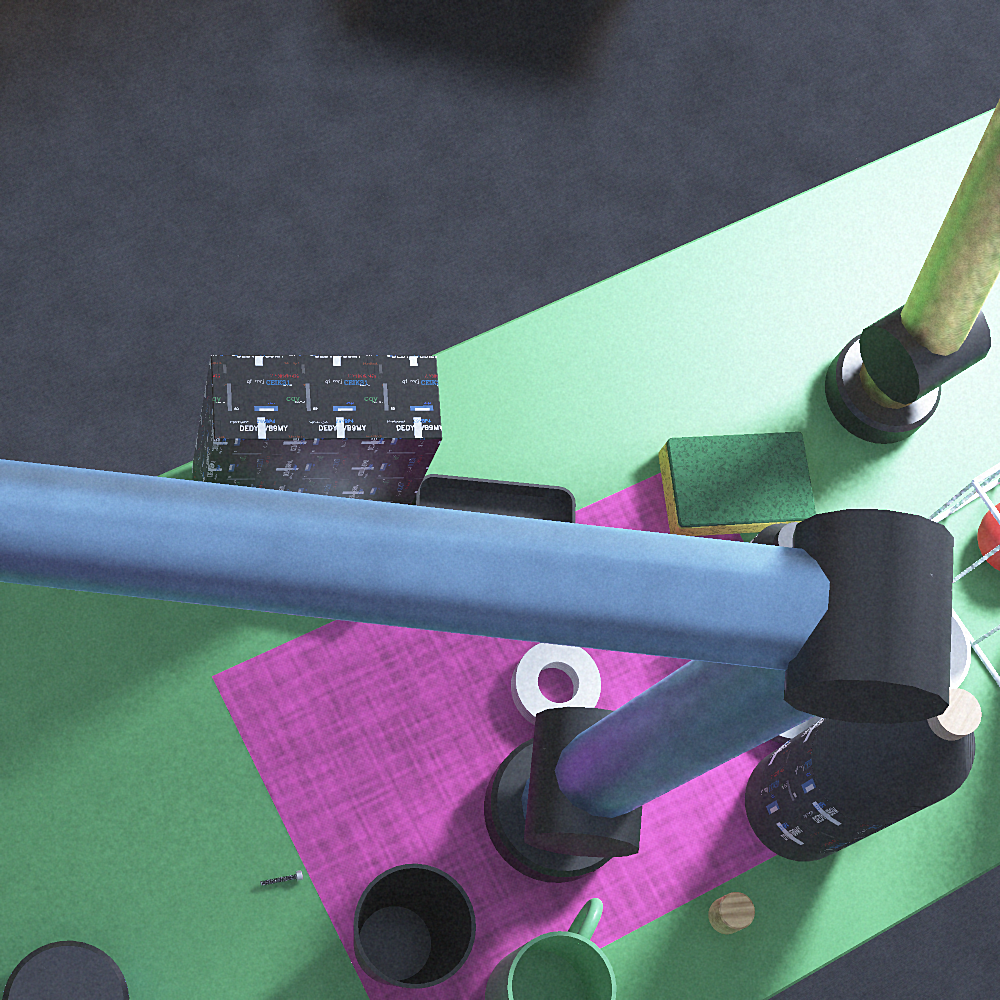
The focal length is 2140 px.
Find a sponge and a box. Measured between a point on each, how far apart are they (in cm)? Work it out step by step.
Sponge: pixel (735, 482), depth ≈ 167.2 cm
Box: pixel (320, 424), depth ≈ 141.7 cm
Gap in the image plane ≈ 30.5 cm
Depth gap = 167.2 − 141.7 = 25.5 cm
Straight-line distance = √(gap in the image plane² + depth gap²) = √(30.5² + 25.5²) = 39.8 cm
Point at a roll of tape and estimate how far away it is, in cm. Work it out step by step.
Position in the image: (562, 661)
Edge pixels: (511, 691), (596, 667)
Apparent size = √((596 − 511)² + (691 − 667)²) = 88 px
True size ≈ 6.8 cm
Depth = focal length × true size ÷ apparent size = 2140 × 6.8 ÷ 88 = 165.4 cm
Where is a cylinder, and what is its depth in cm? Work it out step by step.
Position in the image: (731, 913)
Edge pixels: (710, 923), (752, 902)
Apparent size = √((752 − 710)² + (923 − 902)²) = 47 px
True size ≈ 3.5 cm
Depth = focal length × true size ÷ apparent size = 2140 × 3.5 ÷ 47 = 159.4 cm
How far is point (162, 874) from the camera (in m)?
1.523
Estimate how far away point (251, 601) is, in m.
1.064
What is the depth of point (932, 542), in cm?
105.6
